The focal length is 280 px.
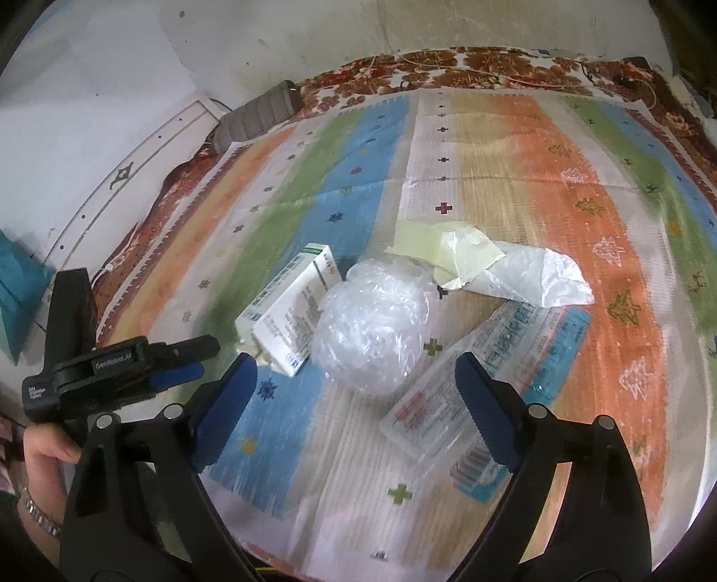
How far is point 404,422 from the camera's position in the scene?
17.9 centimetres

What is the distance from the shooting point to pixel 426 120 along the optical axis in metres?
0.460

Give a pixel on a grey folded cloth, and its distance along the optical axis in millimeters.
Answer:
(256, 115), 837 millimeters

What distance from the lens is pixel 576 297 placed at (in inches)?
6.68

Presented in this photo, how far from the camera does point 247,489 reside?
177mm

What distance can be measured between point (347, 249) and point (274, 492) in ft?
0.860

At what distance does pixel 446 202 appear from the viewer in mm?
306

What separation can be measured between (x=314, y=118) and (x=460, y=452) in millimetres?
838

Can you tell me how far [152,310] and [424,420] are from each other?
1.537 ft

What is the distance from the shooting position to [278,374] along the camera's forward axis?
0.242 m

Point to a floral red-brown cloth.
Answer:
[448, 66]

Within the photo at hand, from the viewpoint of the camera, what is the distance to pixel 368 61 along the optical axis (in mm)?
765

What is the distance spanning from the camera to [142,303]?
42.5 cm

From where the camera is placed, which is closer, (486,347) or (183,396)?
(486,347)

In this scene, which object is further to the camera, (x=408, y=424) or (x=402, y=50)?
(x=402, y=50)

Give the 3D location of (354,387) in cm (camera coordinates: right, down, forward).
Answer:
(-0.1, 7.9, 19.7)

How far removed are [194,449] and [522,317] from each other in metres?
0.232

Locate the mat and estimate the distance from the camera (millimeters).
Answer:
(582, 188), 246 millimeters

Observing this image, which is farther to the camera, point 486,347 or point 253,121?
point 253,121

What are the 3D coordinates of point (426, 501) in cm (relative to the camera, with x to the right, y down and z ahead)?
(4.8, 14.6, 13.7)

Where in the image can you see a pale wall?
(268,40)
